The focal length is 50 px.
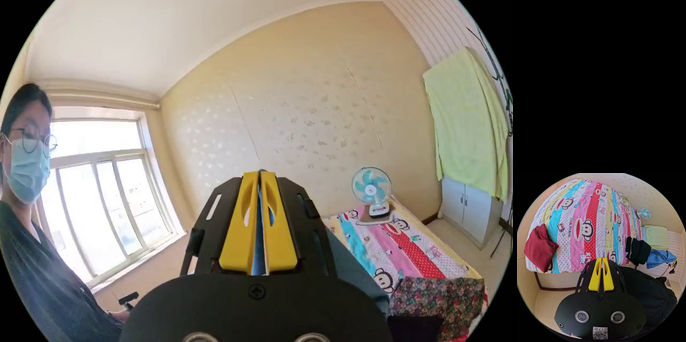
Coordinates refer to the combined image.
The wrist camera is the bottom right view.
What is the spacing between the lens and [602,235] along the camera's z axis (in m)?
0.45

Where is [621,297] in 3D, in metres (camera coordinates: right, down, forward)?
(0.023, 0.045, 0.046)

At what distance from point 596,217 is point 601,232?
160 mm

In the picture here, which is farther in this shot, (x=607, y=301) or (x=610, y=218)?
(x=610, y=218)

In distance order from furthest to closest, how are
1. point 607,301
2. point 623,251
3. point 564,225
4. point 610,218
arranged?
point 623,251
point 610,218
point 564,225
point 607,301

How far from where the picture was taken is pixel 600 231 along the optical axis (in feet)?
1.41

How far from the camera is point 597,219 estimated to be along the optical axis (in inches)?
15.03

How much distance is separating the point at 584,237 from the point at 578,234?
0.06 metres

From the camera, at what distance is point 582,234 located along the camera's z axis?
1.156 ft

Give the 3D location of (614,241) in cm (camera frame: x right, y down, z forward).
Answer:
(14.7, -20.3, 55.0)

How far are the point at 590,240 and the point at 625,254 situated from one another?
0.57m

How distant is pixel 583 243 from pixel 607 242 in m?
0.24

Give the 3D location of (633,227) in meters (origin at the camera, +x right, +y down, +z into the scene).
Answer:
(0.617, -0.622, 0.755)

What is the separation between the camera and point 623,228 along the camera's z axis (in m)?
0.61

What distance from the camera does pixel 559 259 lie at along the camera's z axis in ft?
0.94

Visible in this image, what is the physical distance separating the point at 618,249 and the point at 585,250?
0.41m

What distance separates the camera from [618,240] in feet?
1.92

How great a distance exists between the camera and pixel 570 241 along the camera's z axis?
31.8cm

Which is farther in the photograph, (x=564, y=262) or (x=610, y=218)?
(x=610, y=218)

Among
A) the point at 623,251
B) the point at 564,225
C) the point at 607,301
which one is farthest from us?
the point at 623,251

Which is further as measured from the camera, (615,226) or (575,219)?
(615,226)

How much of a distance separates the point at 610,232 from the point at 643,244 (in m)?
0.46

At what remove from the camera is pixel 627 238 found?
66.5 cm
